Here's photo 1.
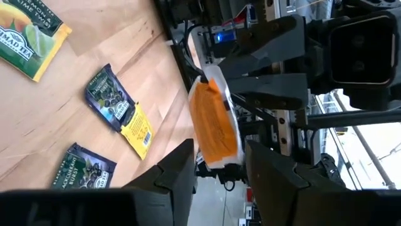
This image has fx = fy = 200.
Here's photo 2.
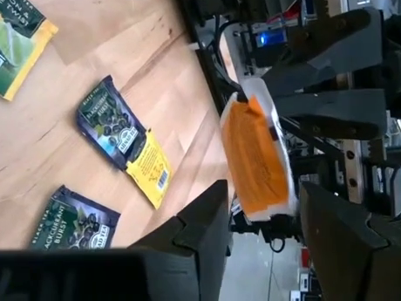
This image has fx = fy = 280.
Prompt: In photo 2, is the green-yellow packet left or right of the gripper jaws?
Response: left

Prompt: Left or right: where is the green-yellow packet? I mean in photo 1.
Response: left

